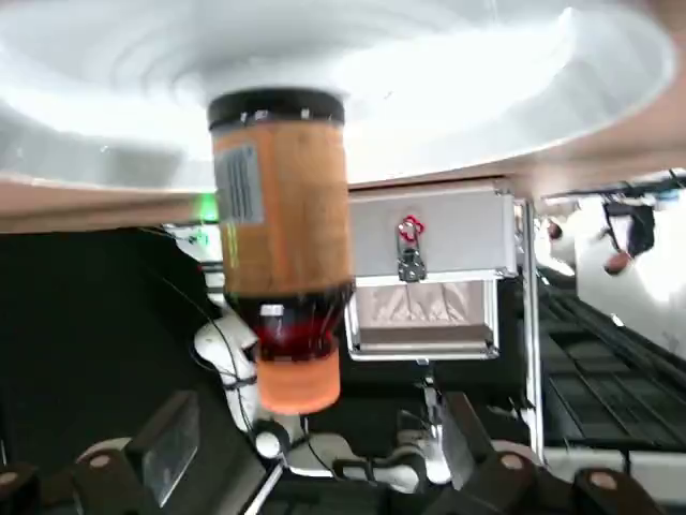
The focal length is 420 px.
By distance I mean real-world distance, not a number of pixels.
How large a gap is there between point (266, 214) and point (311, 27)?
0.174ft

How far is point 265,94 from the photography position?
11.8cm

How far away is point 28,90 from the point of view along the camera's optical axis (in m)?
0.102

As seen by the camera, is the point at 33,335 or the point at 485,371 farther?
the point at 485,371

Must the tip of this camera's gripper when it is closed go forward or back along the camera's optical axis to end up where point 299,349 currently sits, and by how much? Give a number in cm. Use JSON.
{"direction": "back", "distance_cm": 2.5}

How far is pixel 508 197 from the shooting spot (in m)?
0.486

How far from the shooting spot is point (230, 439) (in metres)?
1.375

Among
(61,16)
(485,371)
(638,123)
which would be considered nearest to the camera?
(61,16)

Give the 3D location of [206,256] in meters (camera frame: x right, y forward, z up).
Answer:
(-0.400, 1.201, 0.019)

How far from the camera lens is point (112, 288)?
40.81 inches

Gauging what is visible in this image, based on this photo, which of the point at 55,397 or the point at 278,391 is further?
the point at 55,397

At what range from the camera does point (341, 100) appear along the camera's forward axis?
0.134 m

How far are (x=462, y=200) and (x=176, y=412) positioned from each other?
0.434 meters

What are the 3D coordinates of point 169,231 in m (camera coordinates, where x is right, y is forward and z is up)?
(-0.509, 1.206, 0.094)

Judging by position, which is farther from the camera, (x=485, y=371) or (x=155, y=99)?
(x=485, y=371)

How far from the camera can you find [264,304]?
0.125 m

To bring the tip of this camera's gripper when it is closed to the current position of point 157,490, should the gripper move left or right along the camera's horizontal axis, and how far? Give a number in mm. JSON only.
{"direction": "left", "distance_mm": 41}

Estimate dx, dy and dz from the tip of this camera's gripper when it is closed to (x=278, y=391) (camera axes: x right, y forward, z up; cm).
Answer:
(-1.3, -2.1, 0.9)

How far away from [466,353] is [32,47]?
2.319 ft

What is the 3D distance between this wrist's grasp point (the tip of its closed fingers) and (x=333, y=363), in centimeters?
2.2

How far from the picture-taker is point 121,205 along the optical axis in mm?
472

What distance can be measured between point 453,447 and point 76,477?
96mm

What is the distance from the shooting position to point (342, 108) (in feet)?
0.445

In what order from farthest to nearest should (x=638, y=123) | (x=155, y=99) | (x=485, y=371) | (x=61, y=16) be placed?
(x=485, y=371) → (x=638, y=123) → (x=155, y=99) → (x=61, y=16)

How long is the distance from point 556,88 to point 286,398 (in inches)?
5.03

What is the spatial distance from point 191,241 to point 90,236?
26.5 cm

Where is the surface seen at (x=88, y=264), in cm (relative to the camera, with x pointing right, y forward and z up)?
(-61.0, 98.1, -0.2)
